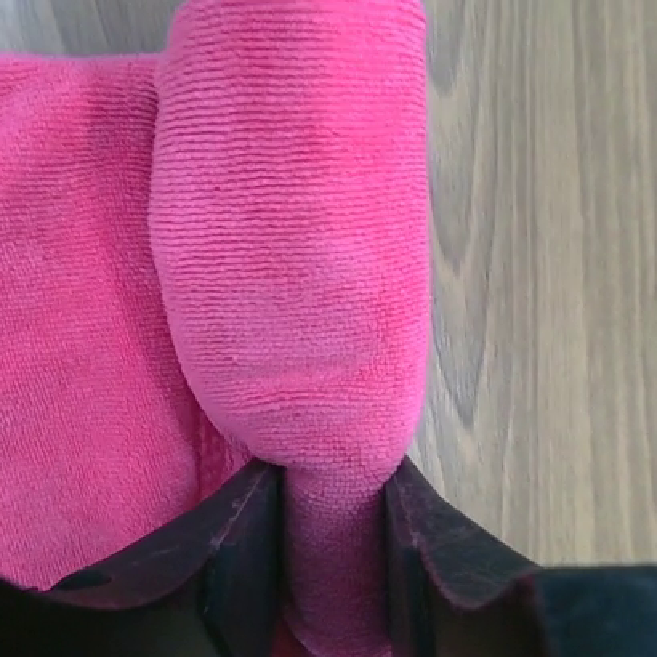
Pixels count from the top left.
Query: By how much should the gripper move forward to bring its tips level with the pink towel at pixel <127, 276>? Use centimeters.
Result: About 2.1 centimeters
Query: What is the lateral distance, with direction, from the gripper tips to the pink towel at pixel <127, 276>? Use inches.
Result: 1.7 inches left
